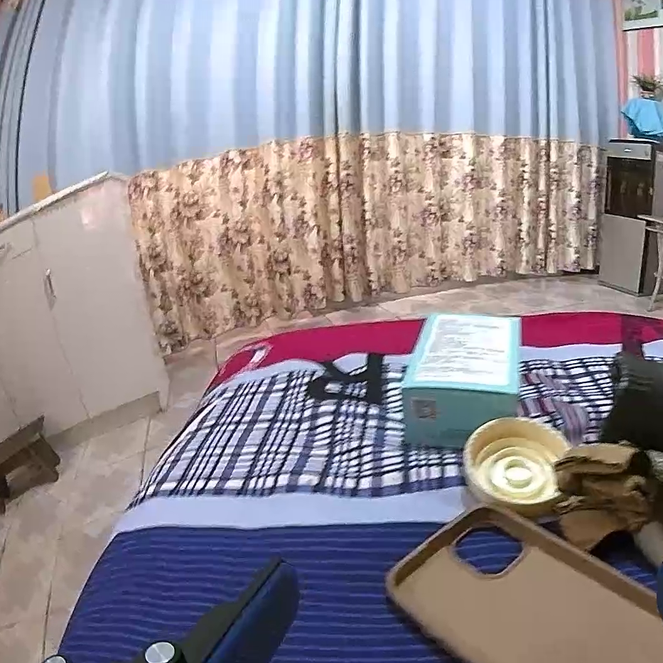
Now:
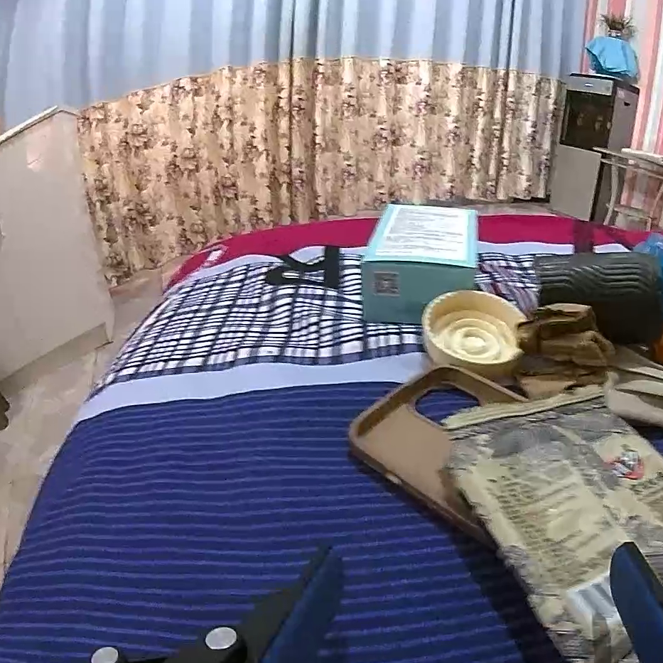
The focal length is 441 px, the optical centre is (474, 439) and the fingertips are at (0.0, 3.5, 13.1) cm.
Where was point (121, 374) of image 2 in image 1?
[162, 487]
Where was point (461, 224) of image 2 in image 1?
[503, 337]
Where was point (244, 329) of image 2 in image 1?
[284, 450]
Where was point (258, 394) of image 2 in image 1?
[296, 530]
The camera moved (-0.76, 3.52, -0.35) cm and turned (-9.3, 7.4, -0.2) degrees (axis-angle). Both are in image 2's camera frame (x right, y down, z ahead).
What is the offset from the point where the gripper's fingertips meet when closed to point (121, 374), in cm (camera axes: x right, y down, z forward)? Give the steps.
In image 1: (162, 487)
Lens distortion: too large to triangulate
Estimated depth: about 20.8 cm
Right of the camera: about -22.1 cm
Down from the camera: about -4.1 cm
Offset = (right, down, depth) - fingertips = (-22.1, -4.1, 20.8) - (0.0, 3.5, 13.1) = (-22.1, -7.6, 7.7) cm
If I closed now, would that point be between the fingertips? no
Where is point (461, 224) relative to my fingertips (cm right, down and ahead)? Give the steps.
In image 1: (503, 337)
Lens distortion: too large to triangulate
Estimated depth: about 29.0 cm
Right of the camera: about -0.9 cm
Down from the camera: about -15.5 cm
Offset = (right, down, depth) - fingertips = (-0.9, -15.5, 29.0) - (0.0, 3.5, 13.1) = (-0.9, -19.0, 15.9) cm
If I closed now, would that point be between the fingertips? no
